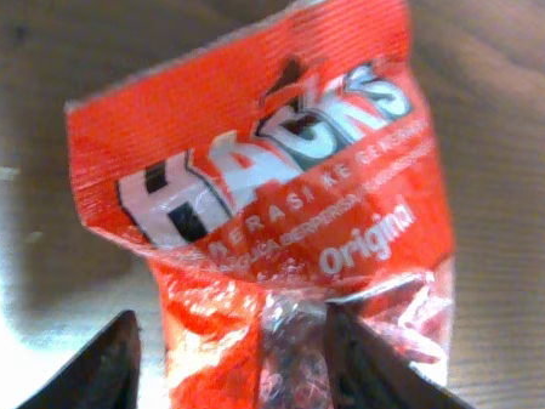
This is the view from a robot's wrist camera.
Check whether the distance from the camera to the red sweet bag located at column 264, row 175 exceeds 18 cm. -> no
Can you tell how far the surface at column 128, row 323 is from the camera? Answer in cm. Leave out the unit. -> 8.1
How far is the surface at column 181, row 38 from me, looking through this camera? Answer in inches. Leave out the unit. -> 4.3
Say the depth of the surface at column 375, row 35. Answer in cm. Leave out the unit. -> 11.4
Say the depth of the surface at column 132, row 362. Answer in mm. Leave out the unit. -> 82
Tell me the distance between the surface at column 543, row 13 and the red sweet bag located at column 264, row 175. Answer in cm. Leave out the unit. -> 17.1
